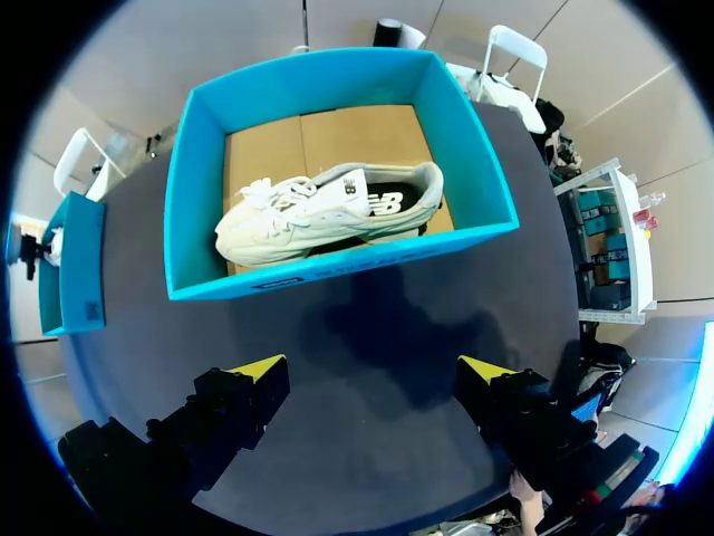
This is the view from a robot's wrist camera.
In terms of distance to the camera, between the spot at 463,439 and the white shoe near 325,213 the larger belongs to the spot at 463,439.
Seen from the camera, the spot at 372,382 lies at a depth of 13 in.
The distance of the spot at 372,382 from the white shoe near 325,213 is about 10 in.
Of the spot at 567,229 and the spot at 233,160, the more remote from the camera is the spot at 567,229.
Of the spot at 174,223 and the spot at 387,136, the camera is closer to the spot at 174,223.
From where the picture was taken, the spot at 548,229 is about 15 in away.
